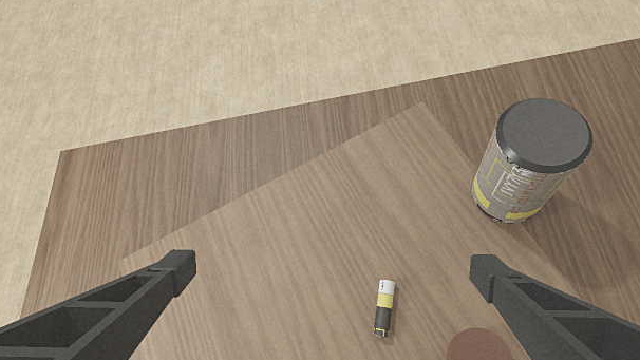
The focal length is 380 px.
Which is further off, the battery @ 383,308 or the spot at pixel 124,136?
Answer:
the spot at pixel 124,136
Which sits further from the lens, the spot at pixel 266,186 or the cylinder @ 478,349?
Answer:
the spot at pixel 266,186
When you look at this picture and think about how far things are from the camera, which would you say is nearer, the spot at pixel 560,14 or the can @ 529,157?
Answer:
the can @ 529,157
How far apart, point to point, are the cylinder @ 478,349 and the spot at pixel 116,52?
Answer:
173.0 cm
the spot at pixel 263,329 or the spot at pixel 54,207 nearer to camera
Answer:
the spot at pixel 263,329
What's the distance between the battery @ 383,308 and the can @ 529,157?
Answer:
18.2 cm
